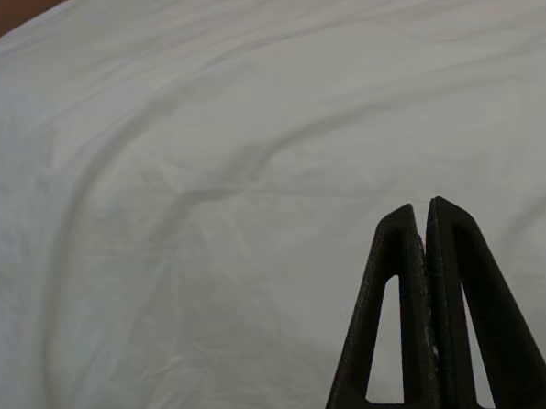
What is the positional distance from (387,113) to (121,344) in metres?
0.290

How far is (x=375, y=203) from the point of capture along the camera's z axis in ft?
1.423

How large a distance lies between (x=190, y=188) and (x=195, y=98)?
82 mm

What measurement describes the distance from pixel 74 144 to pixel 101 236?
0.080m

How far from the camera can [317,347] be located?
439 millimetres

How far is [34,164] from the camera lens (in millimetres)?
528

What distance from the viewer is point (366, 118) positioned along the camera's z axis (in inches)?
17.89

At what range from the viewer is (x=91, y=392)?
53.0 centimetres

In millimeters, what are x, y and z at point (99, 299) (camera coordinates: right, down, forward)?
(-139, 78, 512)

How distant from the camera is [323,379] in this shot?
0.443 m

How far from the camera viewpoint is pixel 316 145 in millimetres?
457

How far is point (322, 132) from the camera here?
45.9cm

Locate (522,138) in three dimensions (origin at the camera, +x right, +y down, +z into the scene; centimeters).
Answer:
(18.1, -4.9, 41.5)

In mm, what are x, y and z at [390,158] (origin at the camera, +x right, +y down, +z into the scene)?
(87, -35, 438)

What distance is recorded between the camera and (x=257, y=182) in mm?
466

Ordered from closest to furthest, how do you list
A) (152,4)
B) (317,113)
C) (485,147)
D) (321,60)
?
(485,147) → (317,113) → (321,60) → (152,4)

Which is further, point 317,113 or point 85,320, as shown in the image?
point 85,320

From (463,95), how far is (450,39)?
0.076 m

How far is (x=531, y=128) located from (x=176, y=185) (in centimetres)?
27.2

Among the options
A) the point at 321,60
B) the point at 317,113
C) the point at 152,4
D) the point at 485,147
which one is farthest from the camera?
the point at 152,4

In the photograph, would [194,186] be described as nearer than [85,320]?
Yes

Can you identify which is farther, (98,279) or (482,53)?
(98,279)

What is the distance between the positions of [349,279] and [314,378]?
3.24 inches
